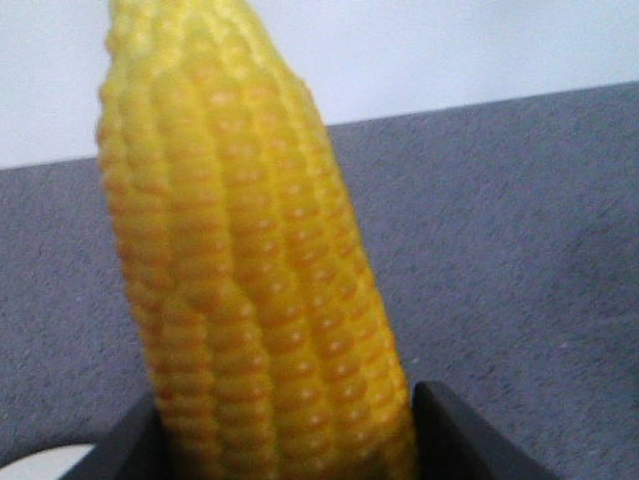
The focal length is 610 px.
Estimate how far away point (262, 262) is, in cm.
9.1
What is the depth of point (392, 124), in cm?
57.3
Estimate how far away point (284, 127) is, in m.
0.093
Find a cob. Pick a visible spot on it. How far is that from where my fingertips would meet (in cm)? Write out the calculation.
Where the fingertips would meet: pixel (293, 428), depth ≈ 12.0 cm
Cob: pixel (247, 313), depth ≈ 9.1 cm
Ahead = object depth - fingertip depth = 9.1 - 12.0 = -2.9 cm
Right of the fingertips ≈ -0.7 cm
Down from the fingertips ≈ -2.4 cm
Total distance = sqrt(ahead^2 + right^2 + down^2) = sqrt((-2.9)^2 + (-0.7)^2 + (-2.4)^2) = 3.8 cm
